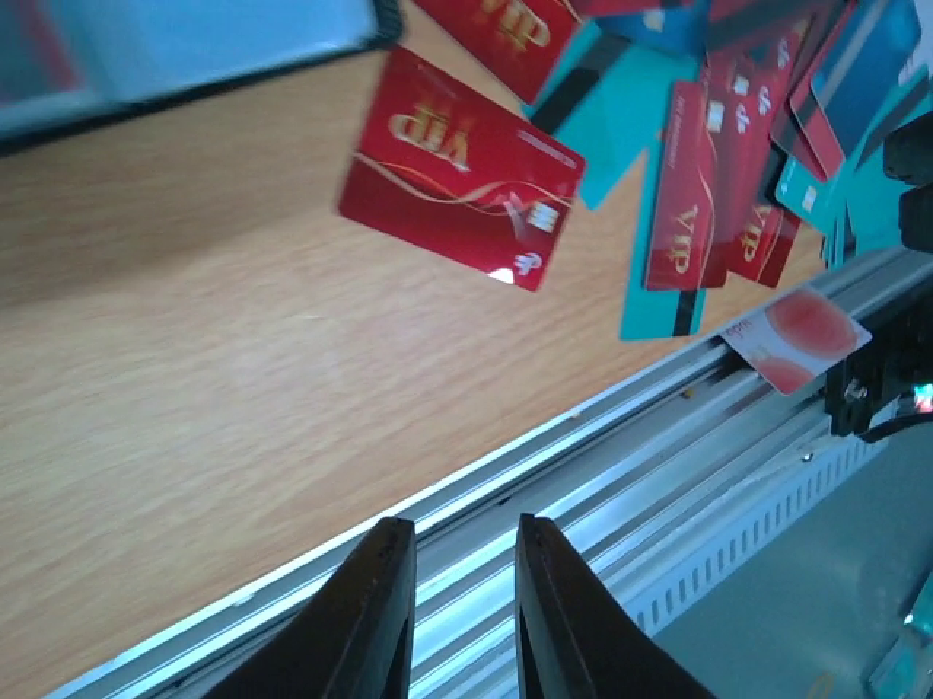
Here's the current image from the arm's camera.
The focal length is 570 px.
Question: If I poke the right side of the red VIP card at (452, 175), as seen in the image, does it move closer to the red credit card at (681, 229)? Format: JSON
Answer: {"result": "no"}

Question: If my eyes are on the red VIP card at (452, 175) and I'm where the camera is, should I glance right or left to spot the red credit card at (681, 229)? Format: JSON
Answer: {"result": "right"}

